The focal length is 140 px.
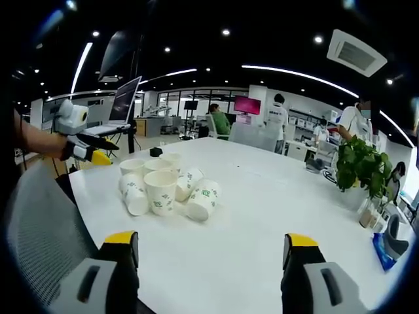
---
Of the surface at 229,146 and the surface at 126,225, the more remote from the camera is the surface at 229,146.
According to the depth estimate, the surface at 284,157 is 101.1 centimetres from the camera.
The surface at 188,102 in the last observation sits 402.6 centimetres from the camera.
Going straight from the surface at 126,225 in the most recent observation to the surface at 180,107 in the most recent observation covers 553.5 centimetres.
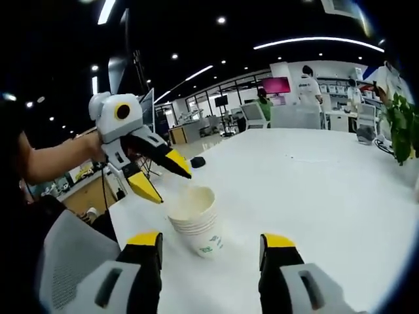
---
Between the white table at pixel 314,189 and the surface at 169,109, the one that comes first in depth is the white table at pixel 314,189.
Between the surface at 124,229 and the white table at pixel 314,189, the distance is 53.7 centimetres.
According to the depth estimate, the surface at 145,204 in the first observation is 26.1 centimetres from the camera.
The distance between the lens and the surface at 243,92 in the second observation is 476.2 centimetres.
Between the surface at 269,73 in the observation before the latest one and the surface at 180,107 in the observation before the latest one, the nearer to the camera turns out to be the surface at 269,73 in the observation before the latest one.
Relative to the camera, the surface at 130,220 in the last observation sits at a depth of 35.2 centimetres.
